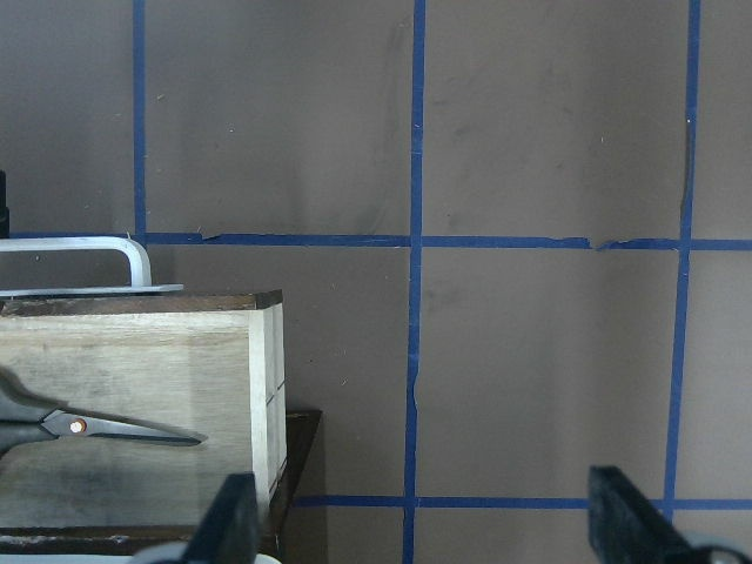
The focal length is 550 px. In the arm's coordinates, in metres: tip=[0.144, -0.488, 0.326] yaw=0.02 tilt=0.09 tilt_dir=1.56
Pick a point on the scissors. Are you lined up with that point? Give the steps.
Scissors: at (29, 417)
Where the gripper would land: (394, 343)
Error right in the picture ≈ -0.242 m
Error up in the picture ≈ -0.026 m
Picture right, in the arm's axes = (cos(yaw), sin(yaw)) = (cos(0.02), sin(0.02)) = (1.000, 0.020)
Picture up, in the arm's axes = (-sin(yaw), cos(yaw)) = (-0.020, 1.000)
Move = error right * picture right + error up * picture up = -0.242 * (1.000, 0.020) + (-0.026) * (-0.020, 1.000) = (-0.241, -0.031) m
Target = tip + move = (0.144, -0.488) + (-0.241, -0.031) = (-0.097, -0.519) m
Distance to move = sqrt((-0.241)^2 + (-0.031)^2) = 0.243 m
Lined up (within 0.02 m)? 0.243 >= 0.02, so no
